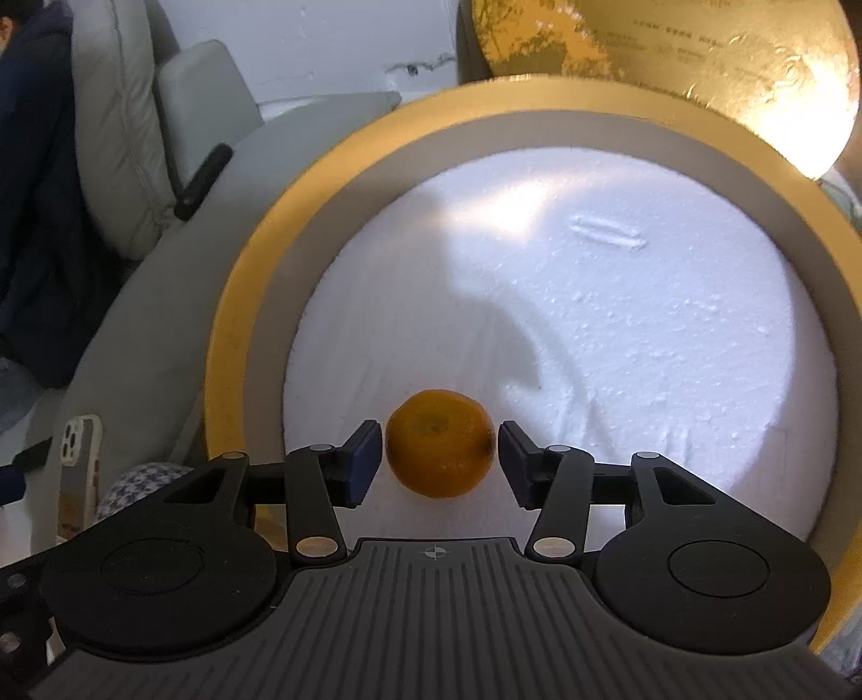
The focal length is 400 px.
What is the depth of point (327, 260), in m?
0.272
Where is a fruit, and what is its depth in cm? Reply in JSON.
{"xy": [439, 440], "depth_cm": 14.3}
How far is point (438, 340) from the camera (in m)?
0.229
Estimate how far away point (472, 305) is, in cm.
23.6
